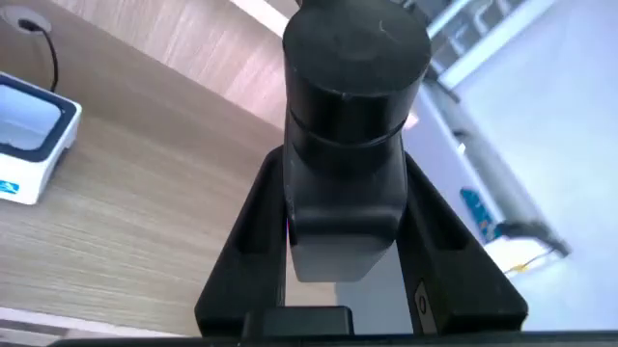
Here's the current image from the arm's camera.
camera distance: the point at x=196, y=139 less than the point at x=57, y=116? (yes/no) No
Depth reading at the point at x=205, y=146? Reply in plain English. The point at x=205, y=146 sits about 58.3 cm away.
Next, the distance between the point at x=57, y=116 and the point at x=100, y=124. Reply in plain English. Around 11.0 cm.
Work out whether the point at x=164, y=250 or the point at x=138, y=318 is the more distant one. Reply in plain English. Looks like the point at x=164, y=250.
